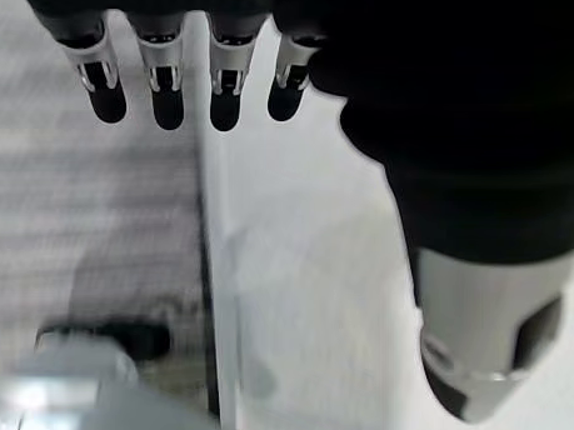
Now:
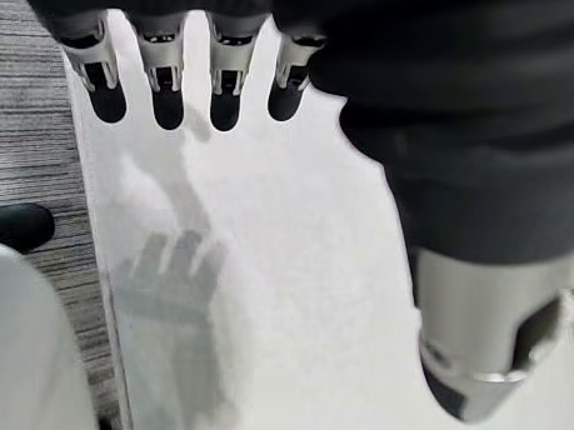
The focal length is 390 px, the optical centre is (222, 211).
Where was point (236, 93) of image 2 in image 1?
on the gripper
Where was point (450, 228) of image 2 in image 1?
on the gripper
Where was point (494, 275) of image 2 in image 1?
on the gripper
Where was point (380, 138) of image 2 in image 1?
on the gripper
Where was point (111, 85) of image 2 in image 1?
on the gripper
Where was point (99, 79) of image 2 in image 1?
on the gripper
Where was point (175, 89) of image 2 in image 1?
on the gripper
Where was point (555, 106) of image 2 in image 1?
on the gripper
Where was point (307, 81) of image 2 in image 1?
on the gripper
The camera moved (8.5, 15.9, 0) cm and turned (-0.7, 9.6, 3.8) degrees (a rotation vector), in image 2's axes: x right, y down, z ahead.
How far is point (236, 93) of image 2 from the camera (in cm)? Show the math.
Same point in image 1: it moves with the camera, so can't triangulate
Depth by eye ≈ 17.5 cm
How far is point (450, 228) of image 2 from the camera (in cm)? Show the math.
Same point in image 1: it moves with the camera, so can't triangulate
Depth by eye ≈ 6.2 cm
